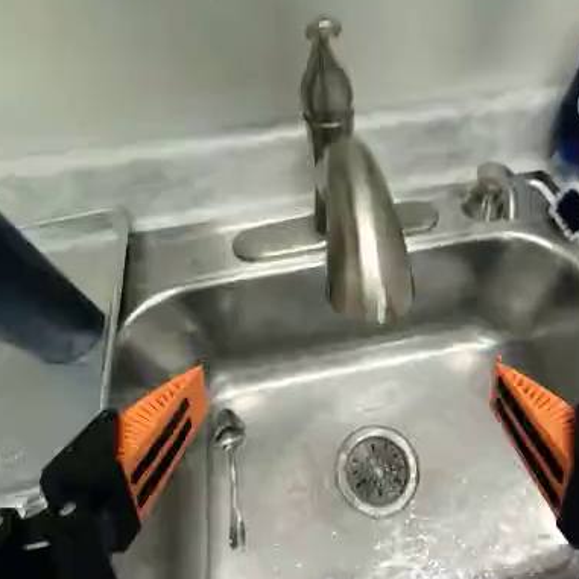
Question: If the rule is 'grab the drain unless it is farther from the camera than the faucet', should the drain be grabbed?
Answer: no

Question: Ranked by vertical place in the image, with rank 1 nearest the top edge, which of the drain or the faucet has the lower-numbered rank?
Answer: the faucet

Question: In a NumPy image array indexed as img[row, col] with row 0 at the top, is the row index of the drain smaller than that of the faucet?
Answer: no

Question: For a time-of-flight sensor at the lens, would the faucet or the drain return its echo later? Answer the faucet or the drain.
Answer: the drain

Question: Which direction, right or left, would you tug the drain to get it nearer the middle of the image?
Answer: left

